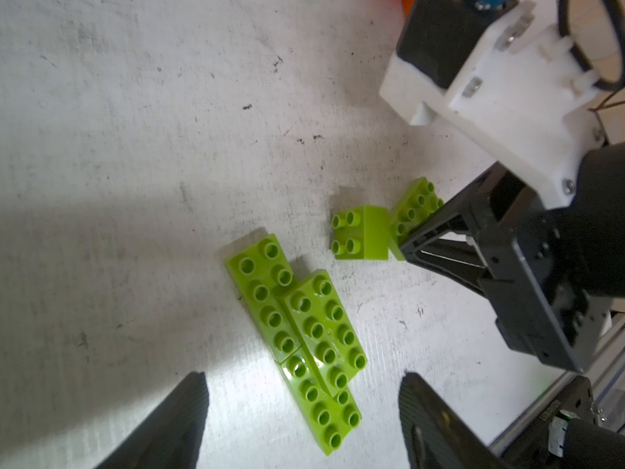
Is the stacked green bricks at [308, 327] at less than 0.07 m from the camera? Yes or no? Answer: no
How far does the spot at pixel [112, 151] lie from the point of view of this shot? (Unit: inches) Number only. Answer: 5.0
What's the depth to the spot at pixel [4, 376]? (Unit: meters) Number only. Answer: 0.103
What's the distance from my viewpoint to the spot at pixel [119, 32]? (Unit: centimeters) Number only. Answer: 13.3
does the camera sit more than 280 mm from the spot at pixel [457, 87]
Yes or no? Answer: no
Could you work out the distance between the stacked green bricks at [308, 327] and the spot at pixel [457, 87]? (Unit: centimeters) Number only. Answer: 12.9
